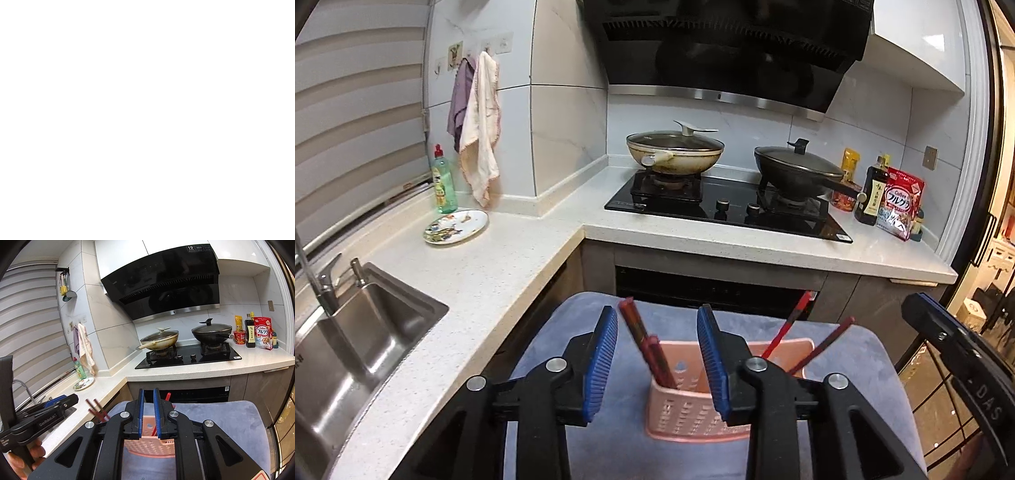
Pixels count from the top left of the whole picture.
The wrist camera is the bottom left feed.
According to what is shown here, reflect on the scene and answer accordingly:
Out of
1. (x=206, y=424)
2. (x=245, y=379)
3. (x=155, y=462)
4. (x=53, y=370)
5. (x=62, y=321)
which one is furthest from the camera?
(x=62, y=321)

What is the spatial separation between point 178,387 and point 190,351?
1.167ft

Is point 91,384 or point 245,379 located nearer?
point 245,379

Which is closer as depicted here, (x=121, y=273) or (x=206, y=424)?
(x=206, y=424)

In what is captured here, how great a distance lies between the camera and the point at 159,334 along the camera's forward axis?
864 millimetres

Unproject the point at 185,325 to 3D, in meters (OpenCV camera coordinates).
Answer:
(0.364, -0.381, 1.042)

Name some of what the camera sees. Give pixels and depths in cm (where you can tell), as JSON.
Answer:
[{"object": "basket", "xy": [151, 446], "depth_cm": 23.8}, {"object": "red chopstick", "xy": [153, 430]}]

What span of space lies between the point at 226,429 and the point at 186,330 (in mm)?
968

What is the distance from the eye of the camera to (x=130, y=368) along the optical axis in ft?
2.926

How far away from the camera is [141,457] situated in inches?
10.92

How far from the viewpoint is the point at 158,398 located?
0.329 feet

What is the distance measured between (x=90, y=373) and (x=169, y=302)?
944mm

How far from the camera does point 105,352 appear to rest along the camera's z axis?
80.9cm

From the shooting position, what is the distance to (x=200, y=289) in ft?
2.337

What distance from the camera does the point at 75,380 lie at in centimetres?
95.2

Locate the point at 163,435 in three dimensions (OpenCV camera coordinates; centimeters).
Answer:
(1.0, 4.7, 6.4)

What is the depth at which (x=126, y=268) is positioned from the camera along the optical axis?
616mm

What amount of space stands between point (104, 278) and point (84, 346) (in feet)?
1.904
